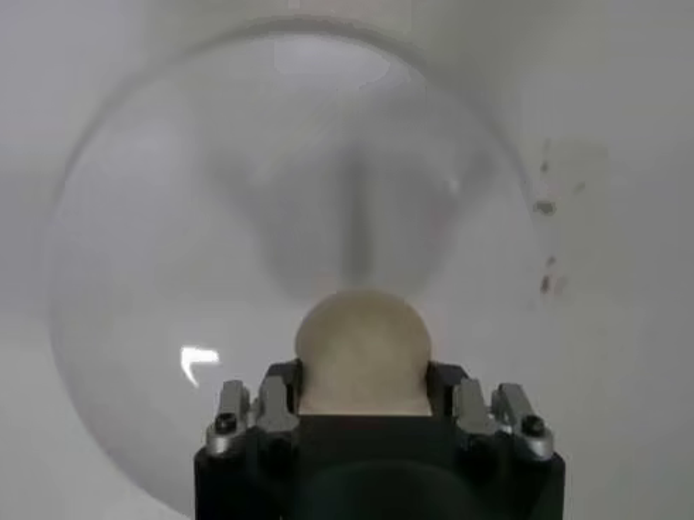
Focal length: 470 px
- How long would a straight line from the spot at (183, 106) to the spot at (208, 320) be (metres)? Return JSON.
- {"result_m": 0.135}
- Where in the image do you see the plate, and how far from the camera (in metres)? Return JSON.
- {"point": [168, 253], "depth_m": 0.299}
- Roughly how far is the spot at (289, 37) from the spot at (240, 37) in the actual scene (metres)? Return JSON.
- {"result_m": 0.043}
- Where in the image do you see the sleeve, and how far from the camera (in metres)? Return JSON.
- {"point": null, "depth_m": null}
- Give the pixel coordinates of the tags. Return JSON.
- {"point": null}
